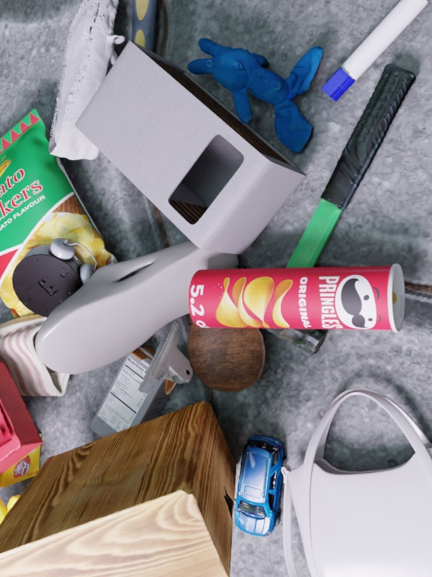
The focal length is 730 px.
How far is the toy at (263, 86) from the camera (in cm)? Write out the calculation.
Endpoints: (187, 66), (318, 66)
True size ≈ 15.0 cm
Apparent size = 318 - 187 = 131 px
Distance = focal length * true size / apparent size = 730 * 15.0 / 131 = 83.6 cm
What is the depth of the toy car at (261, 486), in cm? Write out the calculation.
Endpoints: (266, 436), (254, 535)
True size ≈ 11.9 cm
Apparent size = sqrt((266 - 254)^2 + (535 - 436)^2) = 100 px
Distance = focal length * true size / apparent size = 730 * 11.9 / 100 = 86.9 cm
